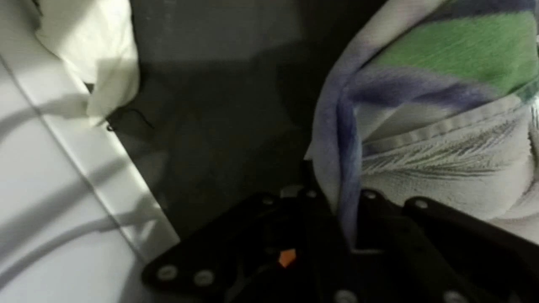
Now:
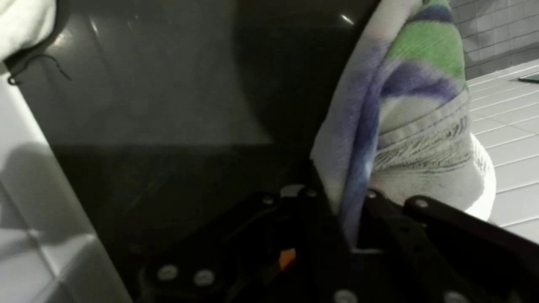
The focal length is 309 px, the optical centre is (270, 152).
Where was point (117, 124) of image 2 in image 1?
[191, 161]
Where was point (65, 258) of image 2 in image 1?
hidden
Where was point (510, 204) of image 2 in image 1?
out of view
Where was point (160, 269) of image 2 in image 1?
on the gripper
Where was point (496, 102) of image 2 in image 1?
out of view
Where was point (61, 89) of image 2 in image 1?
[147, 134]
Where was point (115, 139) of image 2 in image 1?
[190, 172]
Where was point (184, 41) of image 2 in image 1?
[245, 99]
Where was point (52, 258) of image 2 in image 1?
hidden
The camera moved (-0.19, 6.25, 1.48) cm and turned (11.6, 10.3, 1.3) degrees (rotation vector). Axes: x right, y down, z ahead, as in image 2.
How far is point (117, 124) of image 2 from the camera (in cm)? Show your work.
Same point in image 1: (191, 161)
Lens distortion: small
Corrected for the turn = (191, 161) rotated by (-11.6, -10.3, -1.3) degrees = (126, 230)
Disparity in y = 230 - 124 = 106 px
Pixels from centre = 230 - 152 = 78 px
Depth = (focal length * move down - pixels from centre * move ahead) / disparity = (309 * 6.25 - 78 * 1.48) / 106 = (1931.25 - 115.44) / 106 = 1815.81 / 106 = 17.1 cm
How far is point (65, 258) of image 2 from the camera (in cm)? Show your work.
Same point in image 1: hidden, so can't triangulate
Estimated depth ~ 16.8 cm
